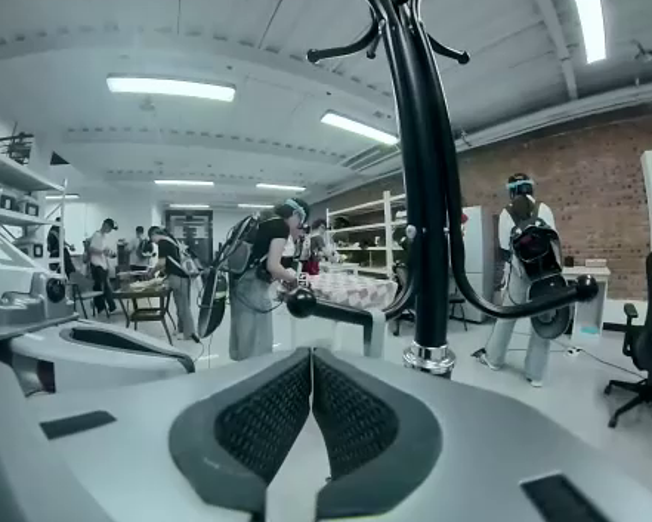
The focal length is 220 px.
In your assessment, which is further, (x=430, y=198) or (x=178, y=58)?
(x=178, y=58)

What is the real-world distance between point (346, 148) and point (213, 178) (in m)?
2.961

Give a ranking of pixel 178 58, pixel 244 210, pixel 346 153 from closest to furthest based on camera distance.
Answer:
pixel 178 58, pixel 346 153, pixel 244 210

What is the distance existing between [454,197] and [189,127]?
3788mm

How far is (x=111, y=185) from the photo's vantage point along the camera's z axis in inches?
142.11

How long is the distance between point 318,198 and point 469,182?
325.3 cm

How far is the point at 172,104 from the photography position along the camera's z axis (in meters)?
1.992

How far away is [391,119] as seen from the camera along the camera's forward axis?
270.6cm

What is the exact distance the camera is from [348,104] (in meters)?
2.231

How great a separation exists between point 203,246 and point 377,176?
434.3 cm

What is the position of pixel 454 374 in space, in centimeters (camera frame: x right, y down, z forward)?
(109.5, 98.6, 168.1)

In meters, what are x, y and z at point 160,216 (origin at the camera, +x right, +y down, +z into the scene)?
(-3.838, -0.963, 4.306)

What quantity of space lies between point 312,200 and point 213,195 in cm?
236.7

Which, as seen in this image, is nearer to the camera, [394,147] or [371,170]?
[394,147]

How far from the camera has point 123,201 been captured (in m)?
3.811

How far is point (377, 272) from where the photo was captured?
4097 millimetres

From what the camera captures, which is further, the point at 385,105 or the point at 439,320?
the point at 385,105

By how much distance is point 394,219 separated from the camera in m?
3.866

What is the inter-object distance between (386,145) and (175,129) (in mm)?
3451

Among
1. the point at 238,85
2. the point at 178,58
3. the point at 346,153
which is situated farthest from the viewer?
the point at 346,153

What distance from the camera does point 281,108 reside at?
2466 millimetres

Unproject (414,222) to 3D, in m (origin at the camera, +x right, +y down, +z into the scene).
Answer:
(0.079, -0.033, 0.188)

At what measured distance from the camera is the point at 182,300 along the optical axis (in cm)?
234.3
